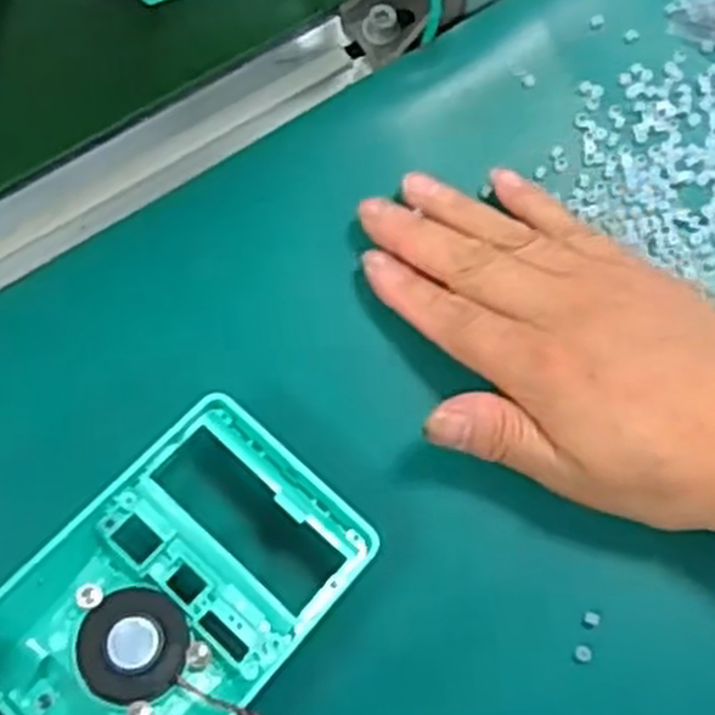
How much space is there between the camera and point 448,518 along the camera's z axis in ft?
1.133

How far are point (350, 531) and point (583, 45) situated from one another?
22.4cm

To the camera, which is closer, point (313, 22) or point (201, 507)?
point (201, 507)

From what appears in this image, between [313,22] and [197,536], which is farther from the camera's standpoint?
[313,22]

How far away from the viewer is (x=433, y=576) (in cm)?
34.2

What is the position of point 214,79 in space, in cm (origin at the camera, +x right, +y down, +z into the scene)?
(-6.2, -12.1, 40.5)

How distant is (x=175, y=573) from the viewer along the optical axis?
1.054 ft

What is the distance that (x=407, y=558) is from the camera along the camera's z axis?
1.121 feet

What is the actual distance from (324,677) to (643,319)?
161mm

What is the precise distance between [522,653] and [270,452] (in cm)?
11.1

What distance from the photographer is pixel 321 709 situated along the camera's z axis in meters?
0.326

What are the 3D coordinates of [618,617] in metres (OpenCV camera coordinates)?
(0.090, 0.089, 0.340)

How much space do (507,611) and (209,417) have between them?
0.124 metres

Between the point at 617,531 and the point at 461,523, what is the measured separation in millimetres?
55

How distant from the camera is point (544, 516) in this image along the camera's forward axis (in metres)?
0.346

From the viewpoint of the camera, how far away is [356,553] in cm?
32.5

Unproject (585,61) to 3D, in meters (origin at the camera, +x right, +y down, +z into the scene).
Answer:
(0.095, -0.124, 0.392)

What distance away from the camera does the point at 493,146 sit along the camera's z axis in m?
0.383

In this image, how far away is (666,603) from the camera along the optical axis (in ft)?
1.115

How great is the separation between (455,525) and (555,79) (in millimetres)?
187
